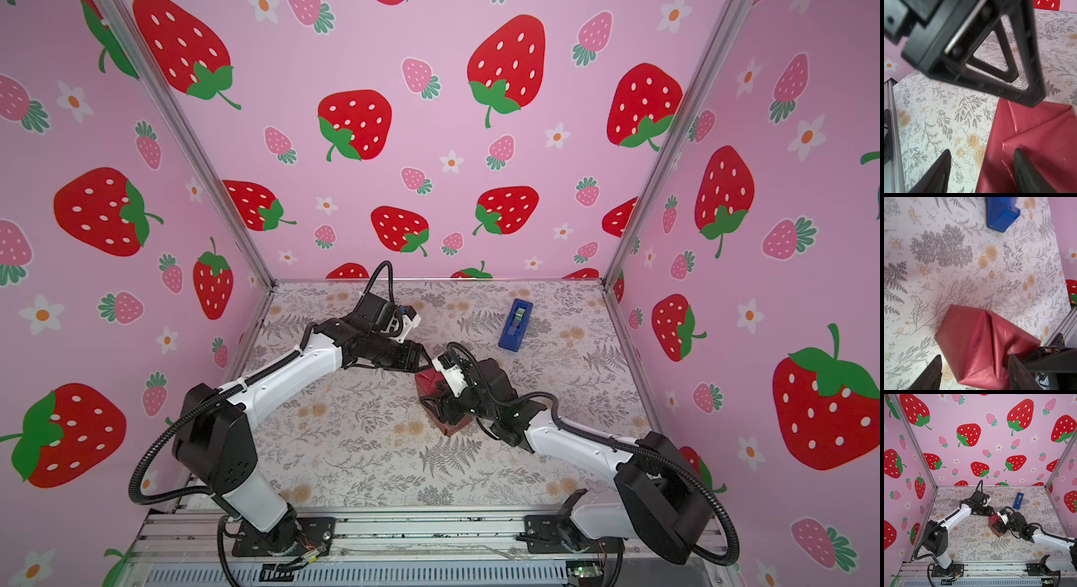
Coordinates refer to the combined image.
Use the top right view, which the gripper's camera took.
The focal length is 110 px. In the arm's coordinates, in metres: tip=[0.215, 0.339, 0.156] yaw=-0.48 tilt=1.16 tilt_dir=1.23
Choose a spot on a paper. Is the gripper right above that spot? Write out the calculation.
Paper: at (1047, 142)
Spot straight below the gripper: (983, 156)
Offset right in the picture ≈ 0.057 m
Offset up in the picture ≈ 0.008 m
Picture right, in the arm's axes = (cos(yaw), sin(yaw)) = (cos(-0.48), sin(-0.48)) = (0.887, -0.462)
Picture up, in the arm's axes = (-sin(yaw), cos(yaw)) = (0.462, 0.887)
Move = offset right × picture right + offset up × picture up = 0.057 × (0.887, -0.462) + 0.008 × (0.462, 0.887) = (0.054, -0.019) m
New position = tip + move = (0.215, 0.339) + (0.054, -0.019) = (0.269, 0.320) m
Length of the move = √(0.054² + (-0.019)²) = 0.057 m
Lined up (within 0.02 m)? 0.057 ≥ 0.02, so no
